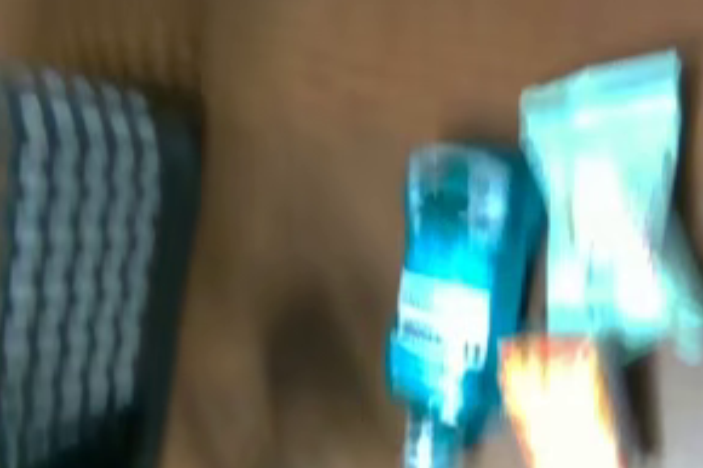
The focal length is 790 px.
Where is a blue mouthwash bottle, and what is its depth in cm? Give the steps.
Location: (471, 195)
Opposite edges: (396, 316), (517, 330)
Apparent size = √((517 − 396)² + (330 − 316)²) = 122 px
Physical size ≈ 6.6 cm
Depth = focal length × physical size / apparent size = 790 × 6.6 / 122 = 42.7 cm
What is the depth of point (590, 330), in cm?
36.3
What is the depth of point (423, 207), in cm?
42.2
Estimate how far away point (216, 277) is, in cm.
58.5
